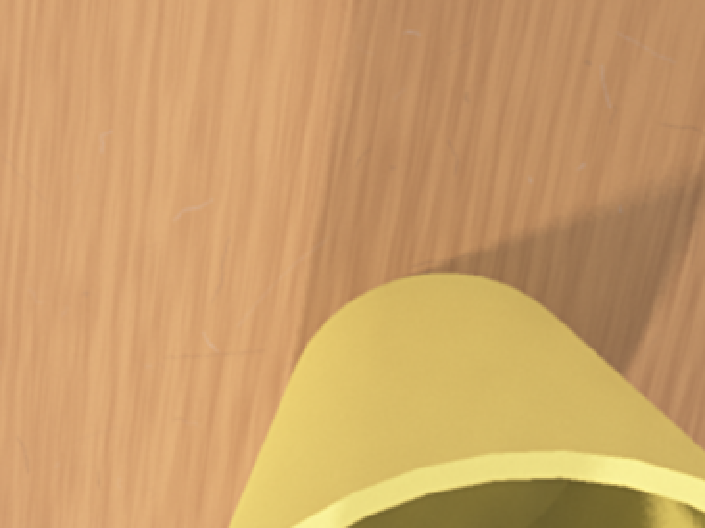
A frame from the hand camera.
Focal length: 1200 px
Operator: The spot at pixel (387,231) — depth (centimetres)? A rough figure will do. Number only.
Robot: 22
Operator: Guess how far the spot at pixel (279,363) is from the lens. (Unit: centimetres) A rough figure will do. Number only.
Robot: 23
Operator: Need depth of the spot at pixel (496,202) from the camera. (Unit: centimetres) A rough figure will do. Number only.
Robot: 22
